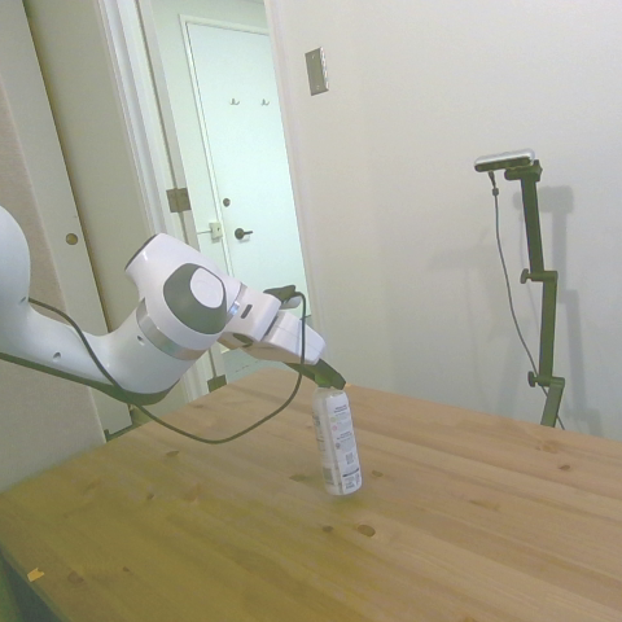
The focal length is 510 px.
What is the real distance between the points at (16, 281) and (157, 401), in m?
0.242
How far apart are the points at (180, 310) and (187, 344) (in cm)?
4.1
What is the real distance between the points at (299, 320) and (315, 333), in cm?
2.8
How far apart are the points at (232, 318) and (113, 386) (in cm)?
16.5
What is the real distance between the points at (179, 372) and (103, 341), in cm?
9.8
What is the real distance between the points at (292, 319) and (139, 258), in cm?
20.1
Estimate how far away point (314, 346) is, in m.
0.672
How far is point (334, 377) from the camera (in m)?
0.778
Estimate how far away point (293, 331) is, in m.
0.661
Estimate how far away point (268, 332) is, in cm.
65.9
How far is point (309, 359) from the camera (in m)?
0.670
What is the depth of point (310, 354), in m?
0.669
